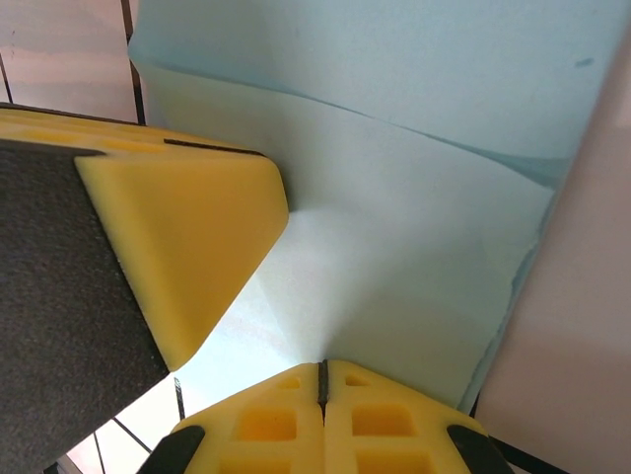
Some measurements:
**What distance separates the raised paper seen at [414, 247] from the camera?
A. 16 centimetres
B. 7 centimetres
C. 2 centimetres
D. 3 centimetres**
B.

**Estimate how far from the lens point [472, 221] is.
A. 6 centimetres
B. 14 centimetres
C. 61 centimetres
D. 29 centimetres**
A.

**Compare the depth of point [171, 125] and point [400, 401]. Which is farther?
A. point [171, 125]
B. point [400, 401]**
A.

